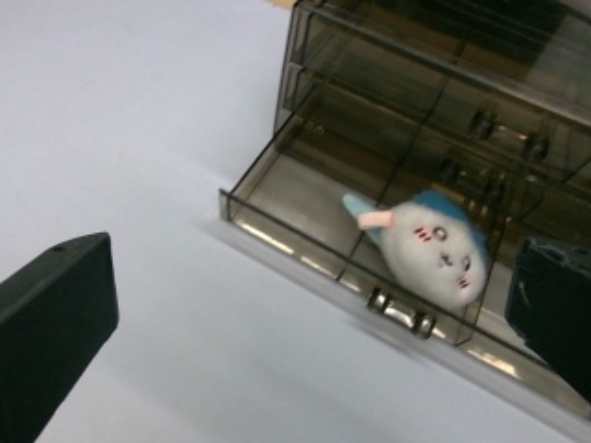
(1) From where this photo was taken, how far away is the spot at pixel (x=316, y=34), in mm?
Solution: Approx. 192 mm.
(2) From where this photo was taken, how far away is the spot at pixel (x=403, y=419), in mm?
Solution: Approx. 195 mm.
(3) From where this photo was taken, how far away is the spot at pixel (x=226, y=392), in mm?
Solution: Approx. 188 mm.
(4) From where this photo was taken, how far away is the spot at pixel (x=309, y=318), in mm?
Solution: Approx. 214 mm.
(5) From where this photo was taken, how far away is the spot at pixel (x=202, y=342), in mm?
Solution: Approx. 198 mm.
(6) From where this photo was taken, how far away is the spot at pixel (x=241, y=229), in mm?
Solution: Approx. 235 mm.
